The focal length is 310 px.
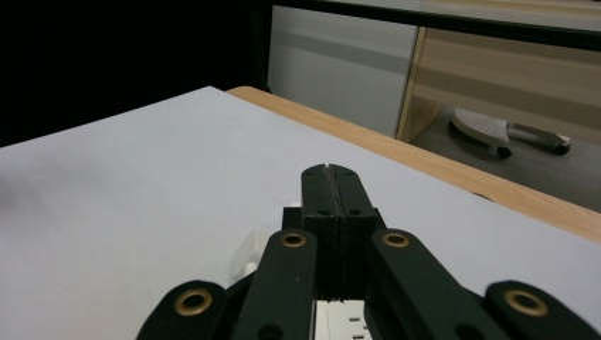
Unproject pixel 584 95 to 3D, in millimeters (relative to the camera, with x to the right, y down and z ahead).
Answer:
(1031, -269, 1109)

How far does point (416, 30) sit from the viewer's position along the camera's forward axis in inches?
51.09

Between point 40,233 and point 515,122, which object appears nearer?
point 40,233

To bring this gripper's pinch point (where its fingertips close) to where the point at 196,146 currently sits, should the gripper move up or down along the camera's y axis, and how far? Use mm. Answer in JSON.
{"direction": "up", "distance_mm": 41}

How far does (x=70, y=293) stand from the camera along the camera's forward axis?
25.6cm

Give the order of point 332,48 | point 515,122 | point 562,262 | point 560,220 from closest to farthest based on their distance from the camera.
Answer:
point 562,262
point 560,220
point 515,122
point 332,48

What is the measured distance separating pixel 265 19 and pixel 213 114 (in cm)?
131.7

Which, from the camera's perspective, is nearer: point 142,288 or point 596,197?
point 142,288

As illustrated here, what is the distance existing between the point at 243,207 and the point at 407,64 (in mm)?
1275

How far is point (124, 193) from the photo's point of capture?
366 millimetres

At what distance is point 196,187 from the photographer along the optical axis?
0.38 meters

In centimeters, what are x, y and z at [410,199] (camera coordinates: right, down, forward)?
(13.2, 3.5, 36.9)

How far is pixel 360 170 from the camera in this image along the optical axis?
0.42 m

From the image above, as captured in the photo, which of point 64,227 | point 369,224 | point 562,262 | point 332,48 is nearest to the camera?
point 369,224

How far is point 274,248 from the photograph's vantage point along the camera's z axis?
68 mm

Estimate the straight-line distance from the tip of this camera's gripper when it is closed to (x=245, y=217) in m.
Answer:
0.24

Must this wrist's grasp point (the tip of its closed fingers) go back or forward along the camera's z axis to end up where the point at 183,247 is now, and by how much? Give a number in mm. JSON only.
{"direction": "forward", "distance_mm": 188}

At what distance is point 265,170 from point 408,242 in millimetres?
352

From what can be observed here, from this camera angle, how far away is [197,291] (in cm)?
5.9

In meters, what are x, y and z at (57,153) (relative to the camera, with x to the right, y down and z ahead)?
(-0.346, -0.023, 0.436)

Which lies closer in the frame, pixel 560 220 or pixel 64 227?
pixel 64 227

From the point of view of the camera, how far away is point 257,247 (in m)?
0.25

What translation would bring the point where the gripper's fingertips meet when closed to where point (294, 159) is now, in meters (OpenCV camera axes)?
(-0.017, -0.021, 0.325)

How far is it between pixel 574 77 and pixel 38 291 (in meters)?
1.53

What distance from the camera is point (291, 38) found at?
5.541 feet

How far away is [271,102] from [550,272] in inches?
20.87

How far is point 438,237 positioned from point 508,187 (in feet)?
0.60
